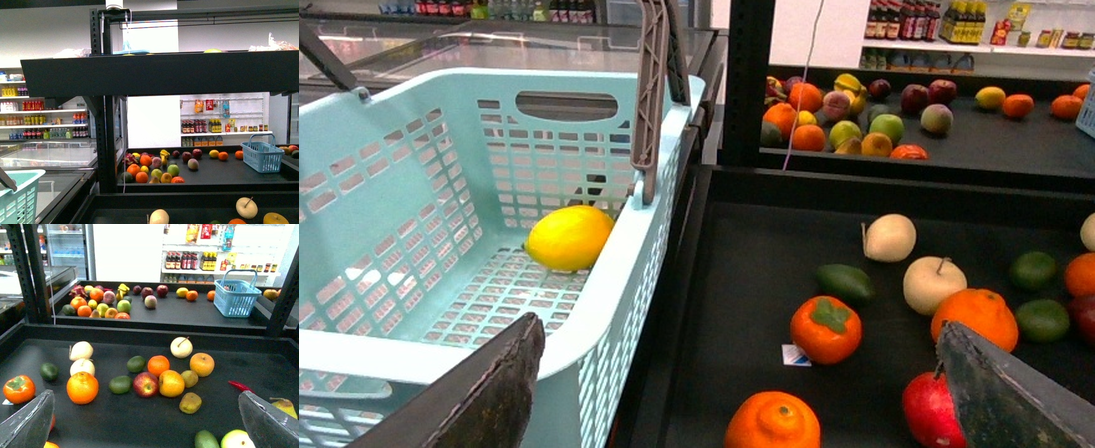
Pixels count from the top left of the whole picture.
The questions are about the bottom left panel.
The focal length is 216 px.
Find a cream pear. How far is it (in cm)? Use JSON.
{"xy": [181, 346], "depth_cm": 87.3}
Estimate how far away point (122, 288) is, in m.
1.758
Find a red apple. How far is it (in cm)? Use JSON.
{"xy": [146, 384], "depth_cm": 67.0}
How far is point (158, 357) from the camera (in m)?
0.779
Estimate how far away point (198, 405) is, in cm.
62.3
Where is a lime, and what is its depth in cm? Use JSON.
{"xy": [207, 447], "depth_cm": 49.7}
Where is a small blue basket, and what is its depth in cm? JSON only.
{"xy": [237, 296], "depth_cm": 128.7}
